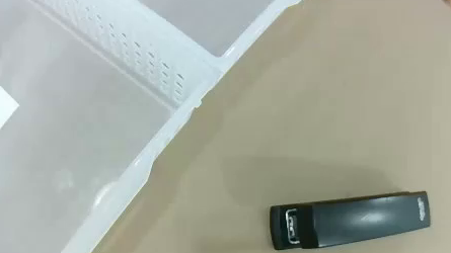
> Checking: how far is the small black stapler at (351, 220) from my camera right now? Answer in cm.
About 22.1 cm from the camera.
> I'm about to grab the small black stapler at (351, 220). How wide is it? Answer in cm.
Around 2.7 cm, I'd say.
